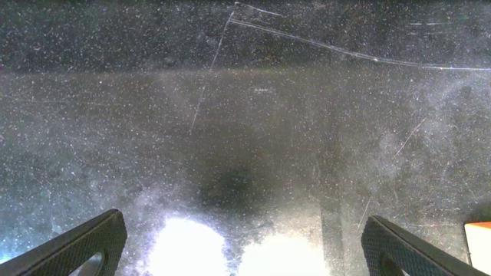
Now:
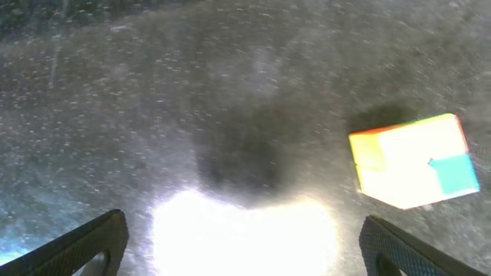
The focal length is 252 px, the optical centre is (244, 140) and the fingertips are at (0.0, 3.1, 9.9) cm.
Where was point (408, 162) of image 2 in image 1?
out of view
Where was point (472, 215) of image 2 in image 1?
out of view
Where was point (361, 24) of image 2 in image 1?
[474, 122]
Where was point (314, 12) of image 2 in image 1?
[435, 107]
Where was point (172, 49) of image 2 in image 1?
[308, 118]
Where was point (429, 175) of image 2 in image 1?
out of view
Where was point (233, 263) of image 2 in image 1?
out of view
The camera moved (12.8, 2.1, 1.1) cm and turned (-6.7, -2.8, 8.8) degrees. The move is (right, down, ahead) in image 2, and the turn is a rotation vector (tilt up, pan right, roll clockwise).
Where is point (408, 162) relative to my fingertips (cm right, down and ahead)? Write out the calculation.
Match in image 1: out of view, so can't triangulate
Depth ≈ 15.9 cm
Right of the camera ≈ 10.5 cm
Down from the camera ≈ 1.4 cm
Offset = (right, down, depth) − fingertips = (10.5, 1.4, 15.9) − (0.0, 3.1, 9.9) = (10.5, -1.7, 6.0) cm
If I closed now, would that point be between the fingertips? no
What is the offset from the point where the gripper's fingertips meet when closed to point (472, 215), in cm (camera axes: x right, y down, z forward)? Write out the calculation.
Match in image 1: out of view, so can't triangulate
Depth ≈ 20.4 cm
Right of the camera = (x − centre x) × depth ÷ focal length = (472 − 244) × 20.4 ÷ 252 = 18.5 cm
Down from the camera = (y − centre y) × depth ÷ focal length = (215 − 140) × 20.4 ÷ 252 = 6.1 cm
Offset = (right, down, depth) − fingertips = (18.5, 6.1, 20.4) − (0.0, 3.1, 9.9) = (18.5, 3.0, 10.5) cm
If I closed now, would that point be between the fingertips? no
